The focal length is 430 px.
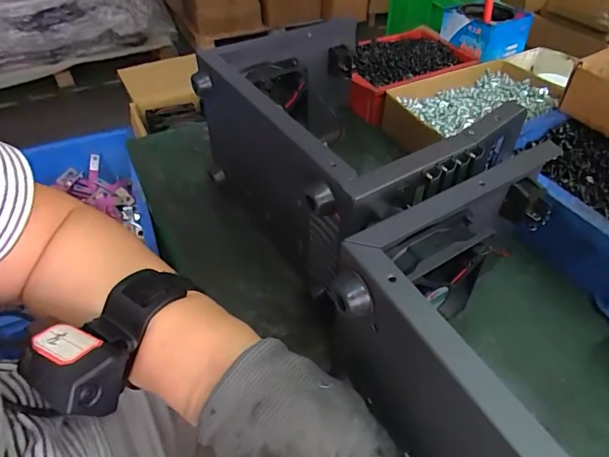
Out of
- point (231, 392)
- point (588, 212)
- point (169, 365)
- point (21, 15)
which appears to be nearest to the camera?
point (231, 392)

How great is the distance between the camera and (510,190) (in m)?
0.302

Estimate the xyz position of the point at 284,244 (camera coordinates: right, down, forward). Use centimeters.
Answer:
(-1.7, 1.2, 39.0)

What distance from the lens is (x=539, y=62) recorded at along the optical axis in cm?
64.6

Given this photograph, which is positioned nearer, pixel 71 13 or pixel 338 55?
pixel 338 55

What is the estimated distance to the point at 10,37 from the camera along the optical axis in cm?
208.7

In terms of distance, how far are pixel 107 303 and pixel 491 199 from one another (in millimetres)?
263

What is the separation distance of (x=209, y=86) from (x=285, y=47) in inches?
4.34

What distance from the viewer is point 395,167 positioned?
26.6 cm

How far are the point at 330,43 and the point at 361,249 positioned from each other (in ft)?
1.027

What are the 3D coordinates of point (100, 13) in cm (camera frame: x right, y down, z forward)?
(-103.3, -109.6, 216.2)

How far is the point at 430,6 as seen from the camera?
101.7cm

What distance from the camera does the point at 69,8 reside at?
6.923ft

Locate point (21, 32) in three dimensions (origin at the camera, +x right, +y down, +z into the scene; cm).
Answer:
(-135.7, -94.9, 208.4)

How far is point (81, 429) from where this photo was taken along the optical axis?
0.363 metres

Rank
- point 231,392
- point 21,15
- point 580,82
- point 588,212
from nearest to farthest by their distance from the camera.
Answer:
point 231,392 < point 588,212 < point 580,82 < point 21,15

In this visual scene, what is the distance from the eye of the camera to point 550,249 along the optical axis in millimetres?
382

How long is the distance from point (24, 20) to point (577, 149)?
247.9cm

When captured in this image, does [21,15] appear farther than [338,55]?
Yes

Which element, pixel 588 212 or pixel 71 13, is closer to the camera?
pixel 588 212

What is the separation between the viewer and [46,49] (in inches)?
84.77

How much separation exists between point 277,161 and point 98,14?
234.6 centimetres

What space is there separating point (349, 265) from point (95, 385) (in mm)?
141
